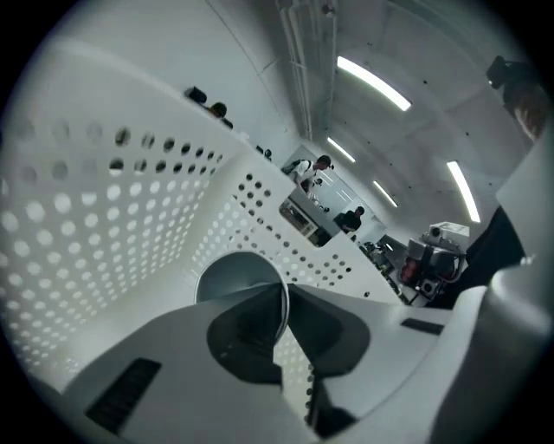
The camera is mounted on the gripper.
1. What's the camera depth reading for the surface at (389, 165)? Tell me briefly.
Estimated at 3.53 metres.
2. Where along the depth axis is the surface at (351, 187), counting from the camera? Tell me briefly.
Its depth is about 5.12 metres.
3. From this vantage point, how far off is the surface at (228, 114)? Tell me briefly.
Estimated at 2.09 metres.
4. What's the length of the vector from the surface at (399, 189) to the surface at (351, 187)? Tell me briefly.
It comes to 2.05 metres.
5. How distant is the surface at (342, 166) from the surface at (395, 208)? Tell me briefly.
~3.07 metres
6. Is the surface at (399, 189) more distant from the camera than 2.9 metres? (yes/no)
yes
